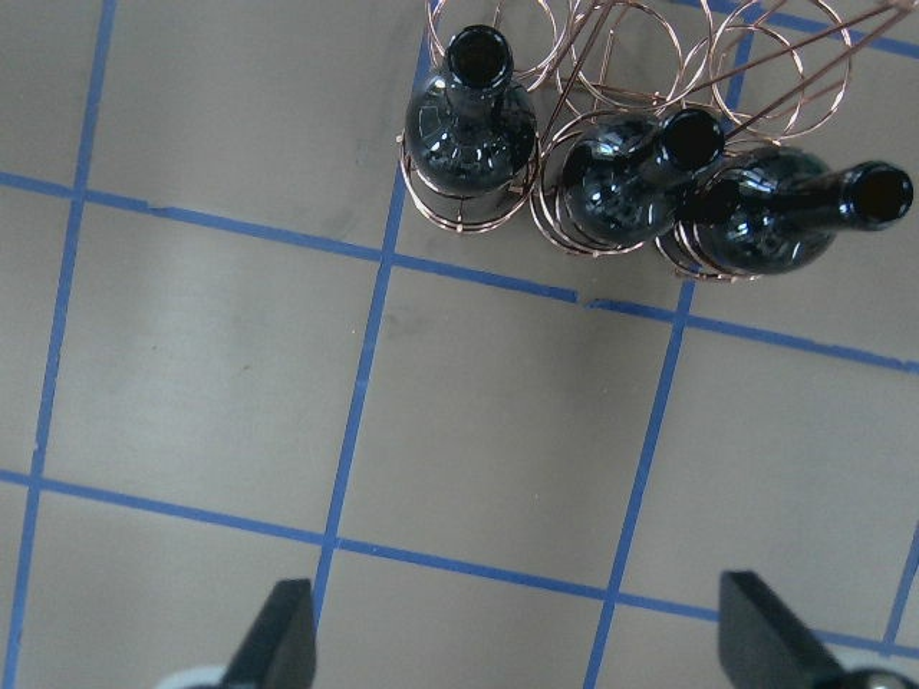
- What lateral correction lines the TCP up with the bottle seen at (x=461, y=144)?
- 0.5 in left.
- Distance the end effector must still advance to draw even with the bottle seen at (x=461, y=144)?
- Approx. 7.4 in.
